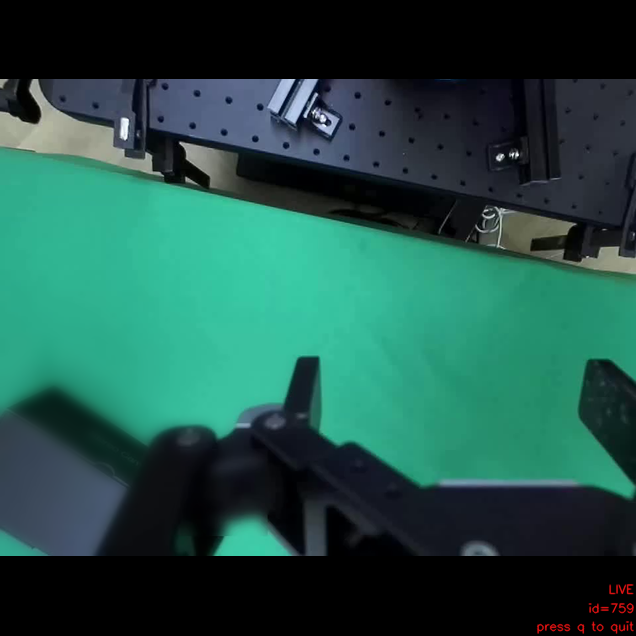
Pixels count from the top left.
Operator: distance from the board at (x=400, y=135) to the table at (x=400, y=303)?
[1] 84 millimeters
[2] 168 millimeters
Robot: 2
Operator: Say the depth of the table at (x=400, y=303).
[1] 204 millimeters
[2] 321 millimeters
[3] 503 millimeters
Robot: 3
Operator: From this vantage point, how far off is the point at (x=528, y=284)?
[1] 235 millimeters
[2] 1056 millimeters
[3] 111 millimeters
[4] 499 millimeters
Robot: 4
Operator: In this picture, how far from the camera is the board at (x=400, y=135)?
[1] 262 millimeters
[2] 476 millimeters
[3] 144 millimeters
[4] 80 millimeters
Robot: 2
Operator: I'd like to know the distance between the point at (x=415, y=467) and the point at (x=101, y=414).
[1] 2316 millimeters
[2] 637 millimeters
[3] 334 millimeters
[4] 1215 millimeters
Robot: 3
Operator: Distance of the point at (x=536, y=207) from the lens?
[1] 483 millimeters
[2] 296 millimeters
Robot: 1
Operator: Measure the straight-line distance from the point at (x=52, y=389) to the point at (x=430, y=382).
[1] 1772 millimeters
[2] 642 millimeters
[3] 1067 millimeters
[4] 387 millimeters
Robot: 4
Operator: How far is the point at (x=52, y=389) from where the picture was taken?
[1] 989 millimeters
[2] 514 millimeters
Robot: 2
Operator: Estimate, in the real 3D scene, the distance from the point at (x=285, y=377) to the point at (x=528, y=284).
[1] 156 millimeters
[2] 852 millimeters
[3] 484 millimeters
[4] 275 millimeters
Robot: 4
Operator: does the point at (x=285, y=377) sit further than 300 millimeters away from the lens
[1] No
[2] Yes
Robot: 2
